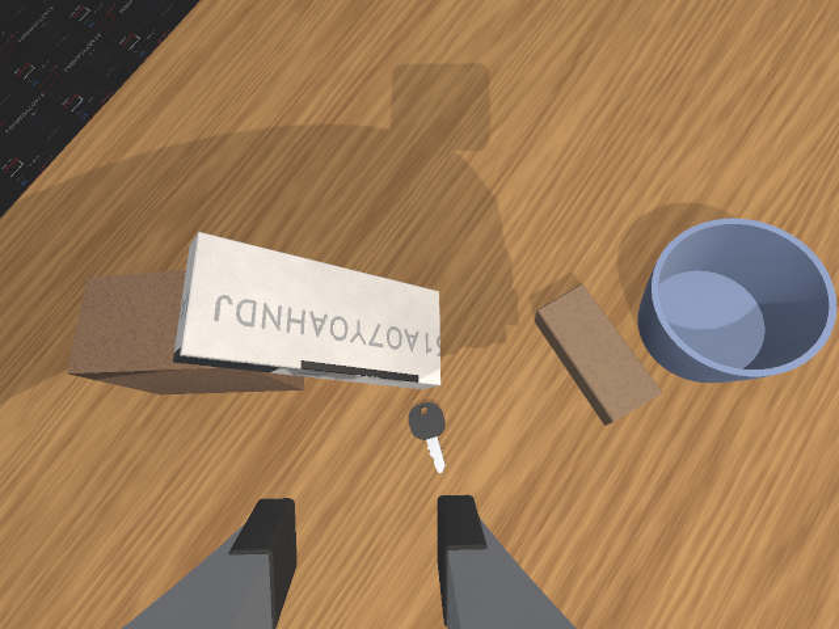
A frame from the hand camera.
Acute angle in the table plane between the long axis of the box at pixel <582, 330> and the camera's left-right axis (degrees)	61
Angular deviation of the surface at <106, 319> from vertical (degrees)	90
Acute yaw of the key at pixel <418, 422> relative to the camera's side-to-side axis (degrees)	75
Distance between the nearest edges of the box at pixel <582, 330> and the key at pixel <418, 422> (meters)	0.069
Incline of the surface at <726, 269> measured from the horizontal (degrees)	81
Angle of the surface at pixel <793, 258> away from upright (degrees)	4
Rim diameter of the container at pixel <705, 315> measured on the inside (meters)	0.068
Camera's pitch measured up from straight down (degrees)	20
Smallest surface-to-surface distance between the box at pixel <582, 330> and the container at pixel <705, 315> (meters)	0.011
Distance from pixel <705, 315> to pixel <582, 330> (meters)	0.070
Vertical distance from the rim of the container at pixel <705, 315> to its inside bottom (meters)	0.045
